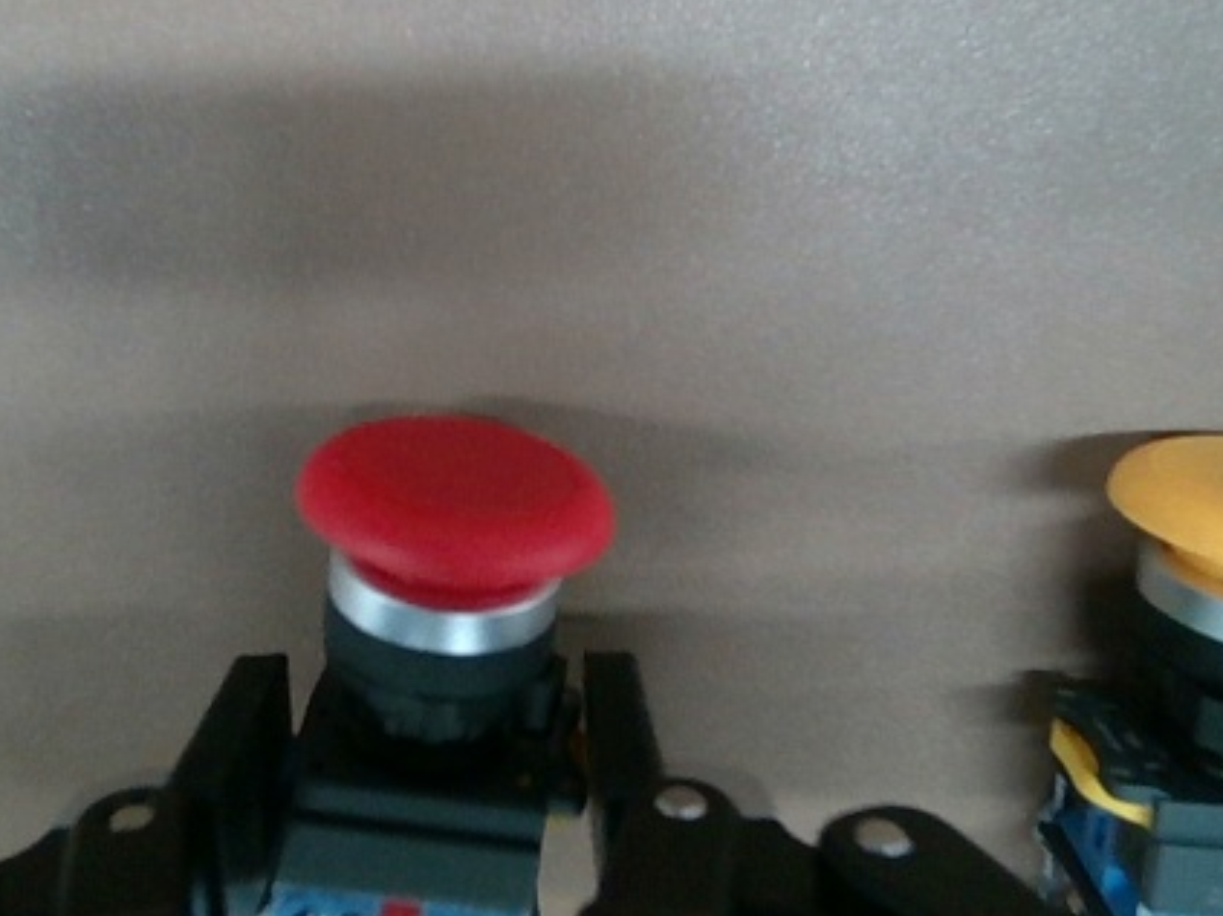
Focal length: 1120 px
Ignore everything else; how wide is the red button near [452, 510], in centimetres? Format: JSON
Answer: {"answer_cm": 3.6}
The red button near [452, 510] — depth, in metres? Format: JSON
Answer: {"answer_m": 0.126}
